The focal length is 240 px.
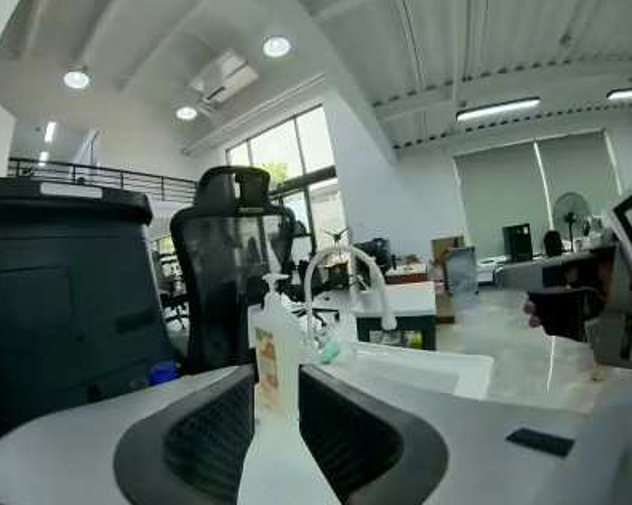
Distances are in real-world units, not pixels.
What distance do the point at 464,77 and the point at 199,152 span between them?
691.6 cm

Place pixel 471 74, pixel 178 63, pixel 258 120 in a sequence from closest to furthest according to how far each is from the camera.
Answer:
pixel 471 74 < pixel 178 63 < pixel 258 120

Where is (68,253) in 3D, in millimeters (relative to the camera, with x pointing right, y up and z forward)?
(-515, -3, 352)

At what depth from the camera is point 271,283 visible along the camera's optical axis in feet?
1.660

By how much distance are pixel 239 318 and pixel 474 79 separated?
3.982 m

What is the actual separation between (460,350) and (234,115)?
6784 millimetres

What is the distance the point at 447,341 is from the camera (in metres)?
2.549

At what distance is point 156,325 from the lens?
55.5cm

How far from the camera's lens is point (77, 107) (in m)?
3.290

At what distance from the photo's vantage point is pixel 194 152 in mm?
6450

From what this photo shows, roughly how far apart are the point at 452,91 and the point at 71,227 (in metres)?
3.835

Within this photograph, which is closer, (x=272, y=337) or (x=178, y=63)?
(x=272, y=337)

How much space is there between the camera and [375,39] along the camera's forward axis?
1.865 m

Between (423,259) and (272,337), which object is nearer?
(272,337)

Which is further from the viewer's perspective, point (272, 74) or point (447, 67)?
point (272, 74)

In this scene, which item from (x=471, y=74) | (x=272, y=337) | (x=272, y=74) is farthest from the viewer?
(x=272, y=74)

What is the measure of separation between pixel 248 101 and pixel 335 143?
8.509ft

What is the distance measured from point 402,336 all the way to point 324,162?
16.751ft

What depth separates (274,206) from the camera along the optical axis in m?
0.948

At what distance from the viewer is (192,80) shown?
15.235ft

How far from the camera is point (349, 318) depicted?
3.144 m

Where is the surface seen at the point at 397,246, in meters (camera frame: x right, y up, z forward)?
(1.698, 0.114, 5.019)

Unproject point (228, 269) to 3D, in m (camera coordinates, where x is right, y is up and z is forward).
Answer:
(-0.326, -0.064, 0.860)
